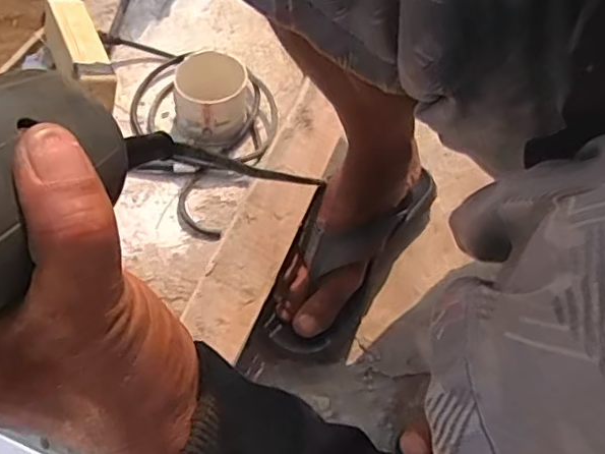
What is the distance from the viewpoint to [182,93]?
0.627 m

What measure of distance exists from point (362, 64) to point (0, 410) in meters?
0.216

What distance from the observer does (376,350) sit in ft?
1.834

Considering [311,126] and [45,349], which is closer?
[45,349]

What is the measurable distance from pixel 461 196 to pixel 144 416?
56.4 centimetres

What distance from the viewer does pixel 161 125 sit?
0.689 m

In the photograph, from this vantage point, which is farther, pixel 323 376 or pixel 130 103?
pixel 130 103

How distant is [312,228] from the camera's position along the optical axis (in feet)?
1.855

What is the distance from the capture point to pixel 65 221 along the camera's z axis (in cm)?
15.1

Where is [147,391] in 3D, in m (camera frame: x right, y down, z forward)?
(-0.046, 0.049, 0.180)

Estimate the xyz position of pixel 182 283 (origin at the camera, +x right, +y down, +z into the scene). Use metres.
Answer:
(-0.113, 0.053, 0.574)

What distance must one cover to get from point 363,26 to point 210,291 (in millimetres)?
286

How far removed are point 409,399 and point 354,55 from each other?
1.110ft

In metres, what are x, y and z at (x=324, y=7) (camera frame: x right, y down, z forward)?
(0.009, -0.093, 0.261)

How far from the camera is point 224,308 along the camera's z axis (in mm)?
498

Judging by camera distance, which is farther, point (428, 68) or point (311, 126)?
point (311, 126)

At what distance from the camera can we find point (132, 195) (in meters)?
0.622

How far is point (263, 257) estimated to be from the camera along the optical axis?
527 millimetres

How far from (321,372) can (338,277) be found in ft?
0.275

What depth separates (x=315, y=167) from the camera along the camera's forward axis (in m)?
0.589

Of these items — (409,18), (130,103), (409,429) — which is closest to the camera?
(409,18)

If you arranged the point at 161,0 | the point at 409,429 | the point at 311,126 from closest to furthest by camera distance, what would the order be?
the point at 409,429, the point at 311,126, the point at 161,0

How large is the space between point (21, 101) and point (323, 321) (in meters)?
0.396
